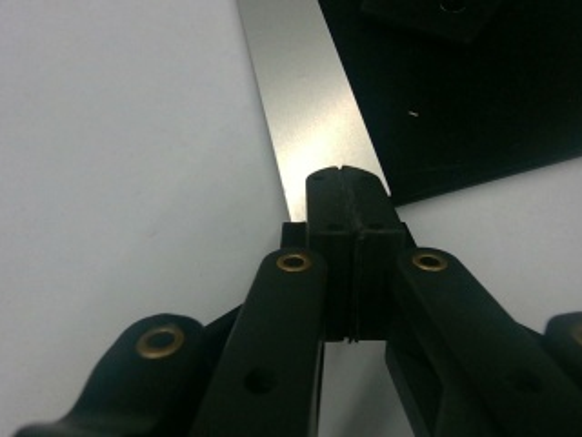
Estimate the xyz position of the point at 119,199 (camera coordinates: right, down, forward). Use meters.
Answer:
(-0.054, -0.006, 0.128)

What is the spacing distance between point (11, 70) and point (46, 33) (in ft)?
0.069

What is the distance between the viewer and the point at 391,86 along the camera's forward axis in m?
0.121

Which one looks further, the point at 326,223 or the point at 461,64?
the point at 461,64

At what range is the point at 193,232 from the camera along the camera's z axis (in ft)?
0.389

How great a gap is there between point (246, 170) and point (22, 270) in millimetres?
73

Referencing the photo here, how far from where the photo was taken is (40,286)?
119 millimetres

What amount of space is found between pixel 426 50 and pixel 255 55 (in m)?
0.060

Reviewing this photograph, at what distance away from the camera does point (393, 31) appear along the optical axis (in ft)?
0.442

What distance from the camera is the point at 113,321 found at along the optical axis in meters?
0.111

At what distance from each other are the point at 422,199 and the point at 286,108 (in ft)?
0.164

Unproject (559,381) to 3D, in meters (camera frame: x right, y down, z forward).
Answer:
(0.034, 0.020, 0.047)

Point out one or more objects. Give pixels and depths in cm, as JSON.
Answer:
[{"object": "silver strip", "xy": [310, 119], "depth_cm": 11.9}]

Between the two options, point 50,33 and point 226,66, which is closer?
point 226,66

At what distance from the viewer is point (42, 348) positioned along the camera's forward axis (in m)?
0.111

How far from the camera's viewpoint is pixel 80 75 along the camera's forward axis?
0.510 feet

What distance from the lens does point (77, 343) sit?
11.0 cm

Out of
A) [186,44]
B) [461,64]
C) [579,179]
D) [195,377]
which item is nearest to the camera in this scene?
[195,377]
